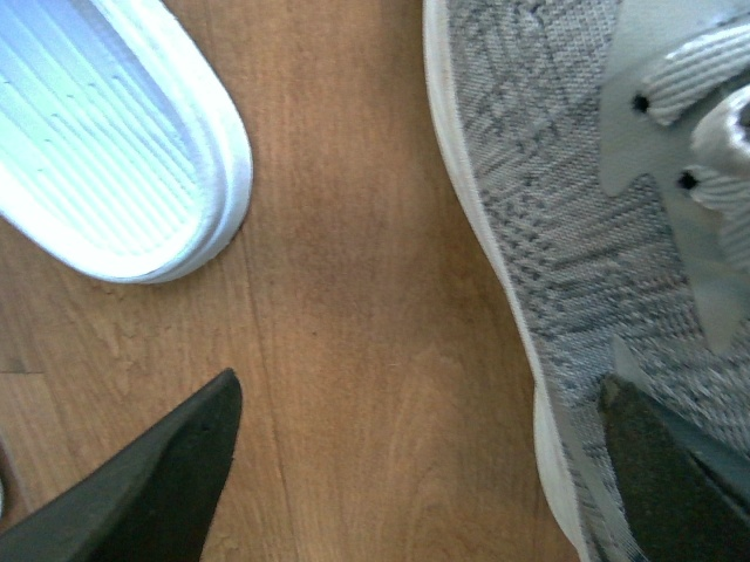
- Is the shoe @ (x=125, y=164) within a radius of 60 mm around the gripper fingertips? Reply YES or NO.
- NO.
